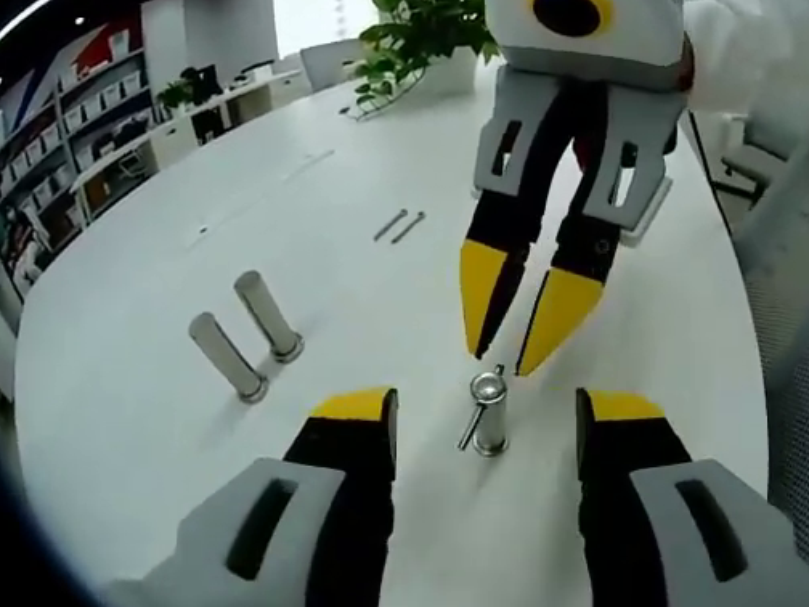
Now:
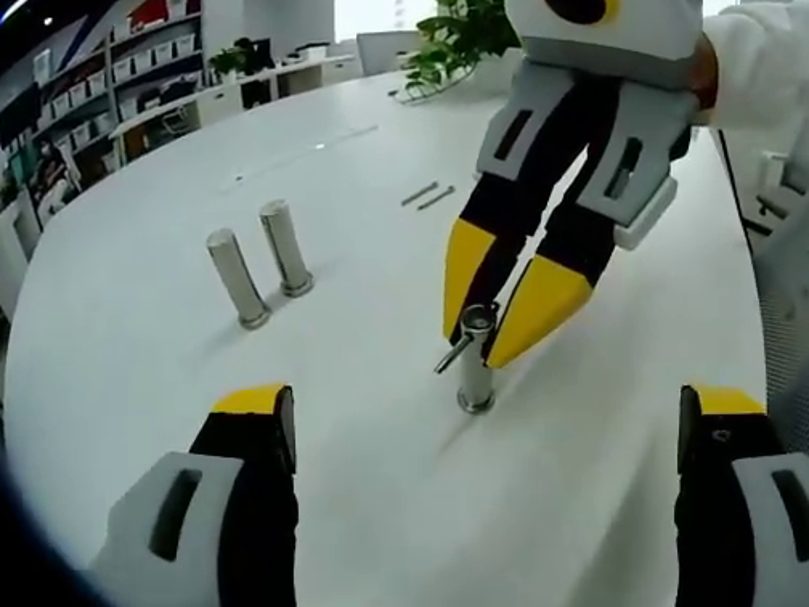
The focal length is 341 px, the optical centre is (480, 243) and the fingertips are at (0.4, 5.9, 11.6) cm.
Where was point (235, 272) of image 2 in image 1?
[221, 350]
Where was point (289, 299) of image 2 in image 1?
[283, 365]
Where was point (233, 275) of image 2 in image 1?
[220, 353]
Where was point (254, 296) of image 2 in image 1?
[246, 369]
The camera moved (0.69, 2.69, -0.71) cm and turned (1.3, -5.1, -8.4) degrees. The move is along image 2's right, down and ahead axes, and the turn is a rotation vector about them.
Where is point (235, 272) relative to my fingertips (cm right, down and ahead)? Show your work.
In image 1: (221, 350)
Lens distortion: too large to triangulate
Depth ≈ 16.4 cm
Right of the camera ≈ -14.6 cm
Down from the camera ≈ 1.7 cm
Offset = (right, down, depth) - fingertips = (-14.6, 1.7, 16.4) - (0.4, 5.9, 11.6) = (-15.0, -4.2, 4.8) cm
If I closed now, would that point be between the fingertips? no
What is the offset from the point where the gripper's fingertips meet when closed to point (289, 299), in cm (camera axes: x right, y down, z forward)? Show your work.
In image 1: (283, 365)
Lens distortion: too large to triangulate
Depth ≈ 20.7 cm
Right of the camera ≈ -13.2 cm
Down from the camera ≈ 3.9 cm
Offset = (right, down, depth) - fingertips = (-13.2, 3.9, 20.7) - (0.4, 5.9, 11.6) = (-13.6, -2.0, 9.1) cm
If I closed now, would that point be between the fingertips? no
